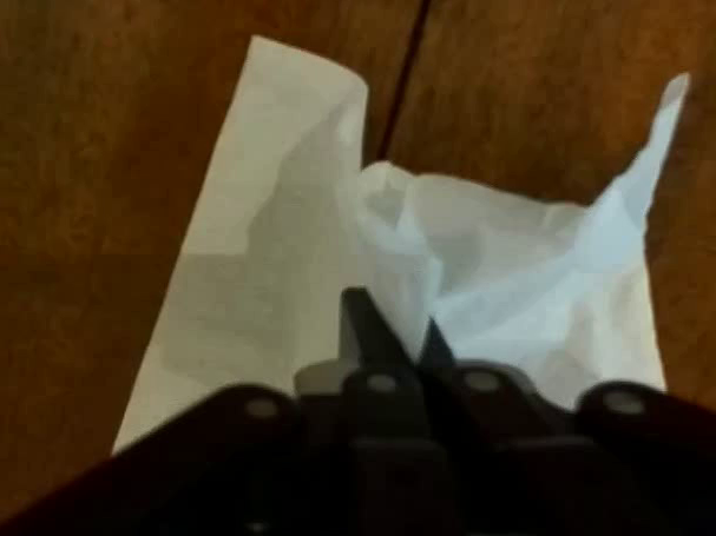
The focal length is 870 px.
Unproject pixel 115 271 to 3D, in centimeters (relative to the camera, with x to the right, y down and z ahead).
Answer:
(-6.0, 0.1, 20.6)

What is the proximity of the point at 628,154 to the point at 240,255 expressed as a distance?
95 mm

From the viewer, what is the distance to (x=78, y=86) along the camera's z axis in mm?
188

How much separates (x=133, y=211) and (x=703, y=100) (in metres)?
0.135

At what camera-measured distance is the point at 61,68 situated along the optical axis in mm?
186

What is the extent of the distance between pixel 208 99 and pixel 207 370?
0.068 metres

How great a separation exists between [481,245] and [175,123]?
2.90 inches

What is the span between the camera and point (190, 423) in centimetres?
11.5

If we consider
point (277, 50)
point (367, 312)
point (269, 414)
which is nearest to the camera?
point (269, 414)

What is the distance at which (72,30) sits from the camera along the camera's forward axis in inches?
7.22

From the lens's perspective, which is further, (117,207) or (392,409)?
(117,207)

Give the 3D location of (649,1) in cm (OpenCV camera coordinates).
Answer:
(6.4, -5.9, 20.1)

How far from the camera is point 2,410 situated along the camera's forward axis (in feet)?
0.709

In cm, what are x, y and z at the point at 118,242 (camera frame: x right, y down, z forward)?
(-5.8, -0.6, 20.4)

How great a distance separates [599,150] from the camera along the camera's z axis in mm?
213

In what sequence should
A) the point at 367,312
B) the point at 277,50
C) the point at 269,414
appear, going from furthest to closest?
the point at 277,50 > the point at 367,312 > the point at 269,414

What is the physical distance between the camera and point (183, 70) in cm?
19.1

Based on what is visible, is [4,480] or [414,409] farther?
[4,480]

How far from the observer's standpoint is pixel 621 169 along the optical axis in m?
0.216

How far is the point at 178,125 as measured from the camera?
0.641 ft

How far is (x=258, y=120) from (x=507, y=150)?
5.9 cm

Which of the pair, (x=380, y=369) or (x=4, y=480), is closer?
(x=380, y=369)

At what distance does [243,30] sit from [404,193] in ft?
0.168
